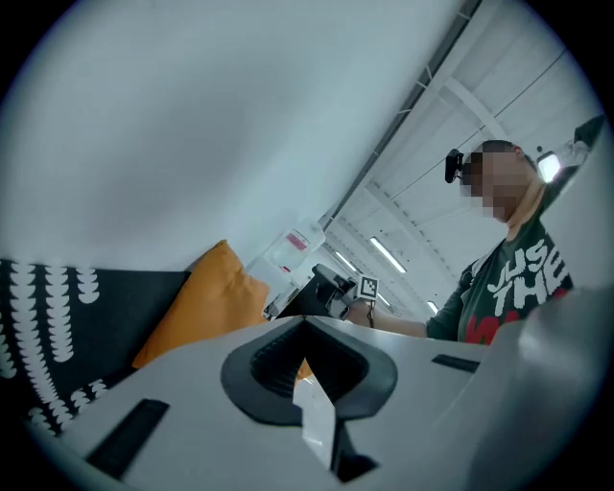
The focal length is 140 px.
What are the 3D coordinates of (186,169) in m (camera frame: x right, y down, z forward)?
(-0.231, -0.151, 0.219)

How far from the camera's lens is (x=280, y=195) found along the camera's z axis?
655 mm

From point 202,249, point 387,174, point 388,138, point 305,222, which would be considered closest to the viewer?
point 202,249

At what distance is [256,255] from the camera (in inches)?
40.59

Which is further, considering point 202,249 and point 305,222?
point 305,222

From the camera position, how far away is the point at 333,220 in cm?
398.6

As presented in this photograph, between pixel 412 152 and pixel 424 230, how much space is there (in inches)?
53.30

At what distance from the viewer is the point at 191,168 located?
226 mm

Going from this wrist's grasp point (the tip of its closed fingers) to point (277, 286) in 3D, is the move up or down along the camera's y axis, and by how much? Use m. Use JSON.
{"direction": "down", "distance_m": 0.231}

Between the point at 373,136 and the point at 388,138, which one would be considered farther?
the point at 388,138

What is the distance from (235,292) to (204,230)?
9.31 inches

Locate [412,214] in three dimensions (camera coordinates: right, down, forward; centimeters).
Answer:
(178.5, -52.6, 205.1)

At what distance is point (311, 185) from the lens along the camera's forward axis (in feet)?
2.883

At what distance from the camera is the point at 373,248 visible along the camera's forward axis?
3.878 m

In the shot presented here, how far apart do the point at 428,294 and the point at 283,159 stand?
15.667 feet

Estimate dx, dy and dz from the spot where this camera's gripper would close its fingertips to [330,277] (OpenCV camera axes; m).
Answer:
(0.059, 0.028, 0.253)

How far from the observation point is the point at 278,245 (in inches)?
43.38

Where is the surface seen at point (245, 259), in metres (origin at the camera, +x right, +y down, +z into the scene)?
(-0.375, 0.086, 0.880)

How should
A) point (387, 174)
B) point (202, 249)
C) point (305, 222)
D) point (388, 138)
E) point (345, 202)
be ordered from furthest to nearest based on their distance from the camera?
point (345, 202)
point (387, 174)
point (388, 138)
point (305, 222)
point (202, 249)

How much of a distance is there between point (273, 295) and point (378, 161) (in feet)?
6.570

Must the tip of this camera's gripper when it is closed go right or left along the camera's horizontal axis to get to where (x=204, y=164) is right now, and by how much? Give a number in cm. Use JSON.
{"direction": "left", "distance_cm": 21.7}

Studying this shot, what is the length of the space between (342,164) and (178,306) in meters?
1.313

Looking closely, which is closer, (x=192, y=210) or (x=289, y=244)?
(x=192, y=210)

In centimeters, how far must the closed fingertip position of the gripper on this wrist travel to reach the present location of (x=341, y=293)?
26.3

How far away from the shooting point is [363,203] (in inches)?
112.34

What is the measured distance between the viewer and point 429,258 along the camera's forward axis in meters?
2.112

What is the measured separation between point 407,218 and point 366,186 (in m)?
0.890
